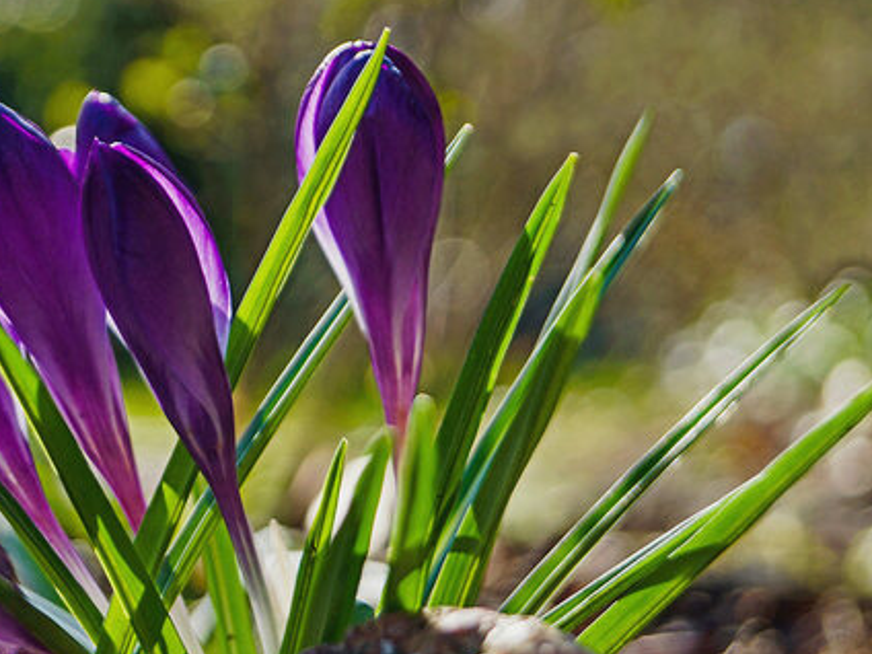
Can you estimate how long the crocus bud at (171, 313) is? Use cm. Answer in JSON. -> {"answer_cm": 7.1}
